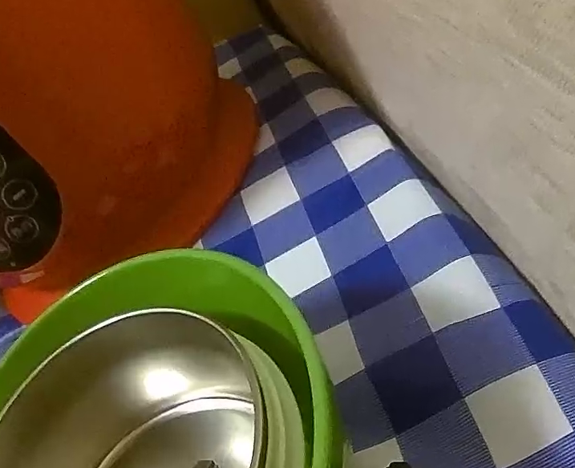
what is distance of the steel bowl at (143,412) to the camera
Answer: Around 17.0 cm.
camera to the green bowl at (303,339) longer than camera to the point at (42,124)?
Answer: no
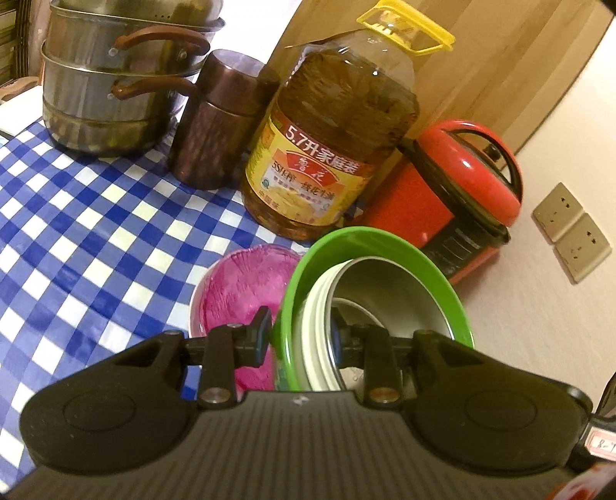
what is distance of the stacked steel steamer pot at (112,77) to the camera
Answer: Around 25.1 cm.
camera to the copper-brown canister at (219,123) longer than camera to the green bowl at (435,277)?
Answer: yes
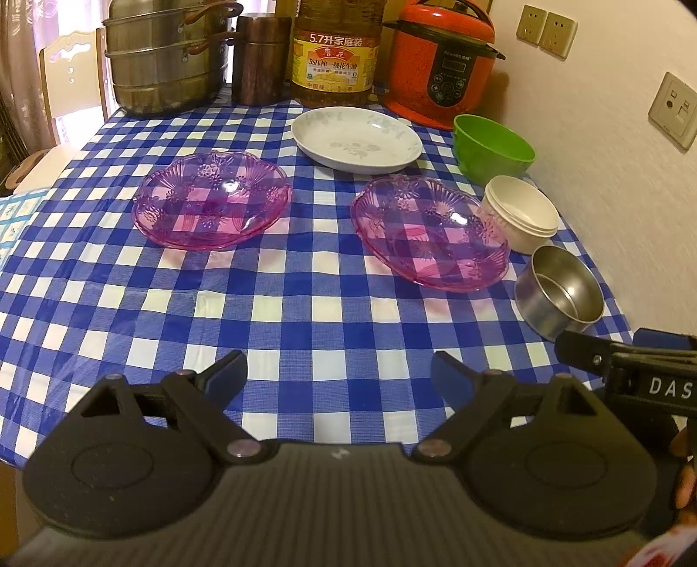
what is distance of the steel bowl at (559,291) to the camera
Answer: Around 34.9 cm.
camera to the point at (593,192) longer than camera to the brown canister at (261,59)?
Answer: no
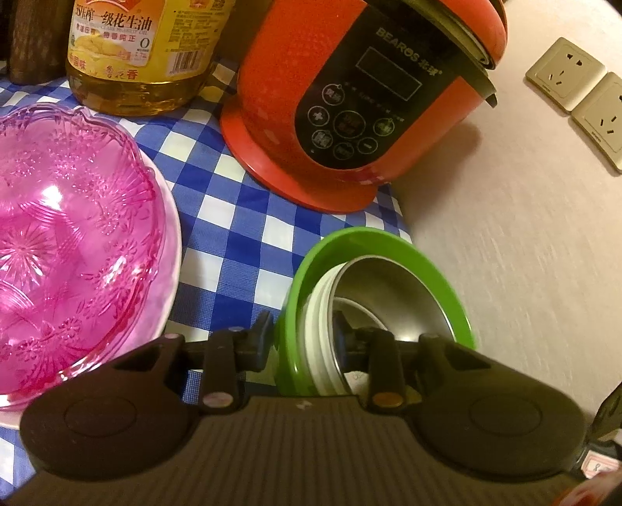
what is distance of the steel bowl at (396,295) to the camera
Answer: Around 18.5 cm.
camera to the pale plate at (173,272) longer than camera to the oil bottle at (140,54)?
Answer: no
